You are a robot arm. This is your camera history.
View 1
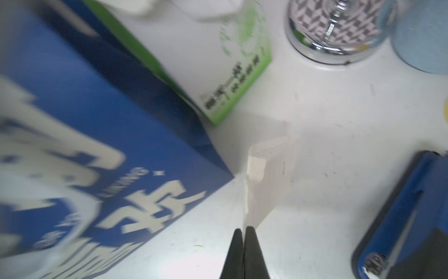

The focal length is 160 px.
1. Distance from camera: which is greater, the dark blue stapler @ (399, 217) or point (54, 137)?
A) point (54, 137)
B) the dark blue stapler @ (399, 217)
B
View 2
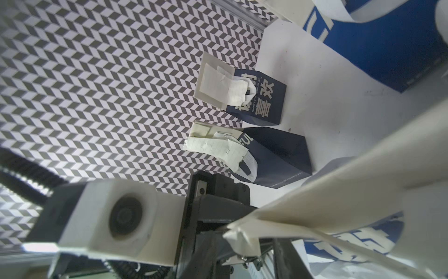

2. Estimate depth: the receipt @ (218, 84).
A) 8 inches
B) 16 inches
B
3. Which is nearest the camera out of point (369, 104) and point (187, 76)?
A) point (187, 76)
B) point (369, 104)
B
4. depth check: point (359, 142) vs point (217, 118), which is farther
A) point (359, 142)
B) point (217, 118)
B
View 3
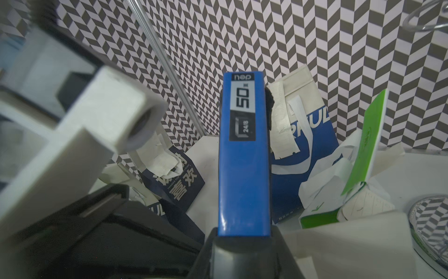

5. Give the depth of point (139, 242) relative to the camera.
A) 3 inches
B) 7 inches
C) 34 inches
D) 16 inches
A
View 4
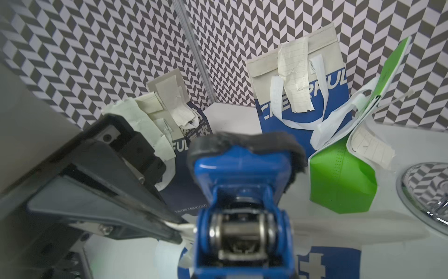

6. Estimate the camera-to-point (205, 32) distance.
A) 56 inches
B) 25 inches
B
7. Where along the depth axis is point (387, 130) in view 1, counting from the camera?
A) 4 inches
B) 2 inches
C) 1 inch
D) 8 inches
D
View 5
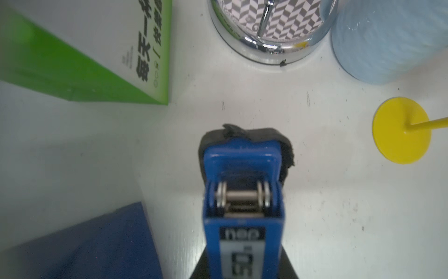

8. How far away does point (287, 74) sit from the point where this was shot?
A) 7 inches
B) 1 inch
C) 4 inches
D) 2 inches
A
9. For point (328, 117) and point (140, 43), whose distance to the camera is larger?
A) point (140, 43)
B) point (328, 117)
B
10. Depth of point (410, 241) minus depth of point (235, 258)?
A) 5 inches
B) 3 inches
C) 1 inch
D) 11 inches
A
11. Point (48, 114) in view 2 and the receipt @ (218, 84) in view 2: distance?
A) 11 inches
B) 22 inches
B
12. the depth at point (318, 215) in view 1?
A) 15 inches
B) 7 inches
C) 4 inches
B
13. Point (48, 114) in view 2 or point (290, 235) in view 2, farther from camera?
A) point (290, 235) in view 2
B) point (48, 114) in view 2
B
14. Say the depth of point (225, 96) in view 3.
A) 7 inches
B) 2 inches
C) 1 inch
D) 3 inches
D
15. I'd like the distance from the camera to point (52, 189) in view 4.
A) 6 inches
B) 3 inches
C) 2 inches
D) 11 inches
B
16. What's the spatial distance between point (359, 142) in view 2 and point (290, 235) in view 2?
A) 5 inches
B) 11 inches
B
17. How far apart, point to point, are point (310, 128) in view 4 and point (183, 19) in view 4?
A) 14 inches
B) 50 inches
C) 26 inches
C
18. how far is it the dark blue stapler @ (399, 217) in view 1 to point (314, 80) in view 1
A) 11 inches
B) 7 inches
B
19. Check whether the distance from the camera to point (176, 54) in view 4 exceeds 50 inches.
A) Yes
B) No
B
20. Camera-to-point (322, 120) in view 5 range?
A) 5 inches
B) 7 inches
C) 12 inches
B
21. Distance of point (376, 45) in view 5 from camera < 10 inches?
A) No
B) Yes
B
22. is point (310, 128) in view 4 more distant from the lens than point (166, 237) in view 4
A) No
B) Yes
B
